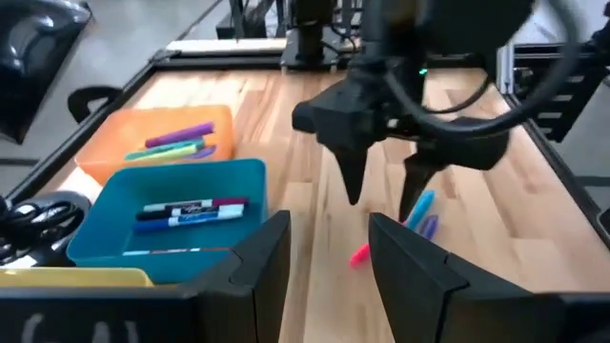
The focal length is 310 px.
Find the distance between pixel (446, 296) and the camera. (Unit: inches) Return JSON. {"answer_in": 2.4}
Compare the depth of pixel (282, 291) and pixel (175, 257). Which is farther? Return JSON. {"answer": "pixel (175, 257)"}
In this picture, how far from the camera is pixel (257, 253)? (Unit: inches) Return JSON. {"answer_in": 2.8}
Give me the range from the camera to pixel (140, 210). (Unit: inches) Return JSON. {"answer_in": 15.6}
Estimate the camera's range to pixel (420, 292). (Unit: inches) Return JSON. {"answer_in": 2.8}
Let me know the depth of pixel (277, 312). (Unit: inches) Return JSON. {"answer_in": 3.2}
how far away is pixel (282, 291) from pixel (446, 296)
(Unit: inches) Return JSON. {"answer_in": 1.7}
